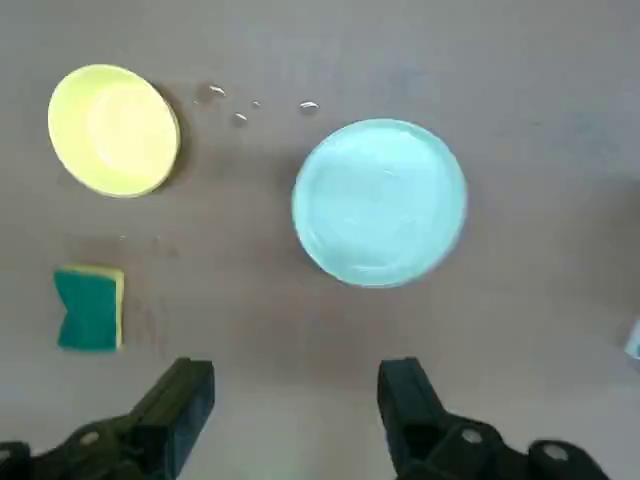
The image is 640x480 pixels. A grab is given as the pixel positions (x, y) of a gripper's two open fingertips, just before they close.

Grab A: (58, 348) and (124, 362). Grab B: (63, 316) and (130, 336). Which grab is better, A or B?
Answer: B

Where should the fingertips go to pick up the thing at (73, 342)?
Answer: [[61, 310], [134, 332]]

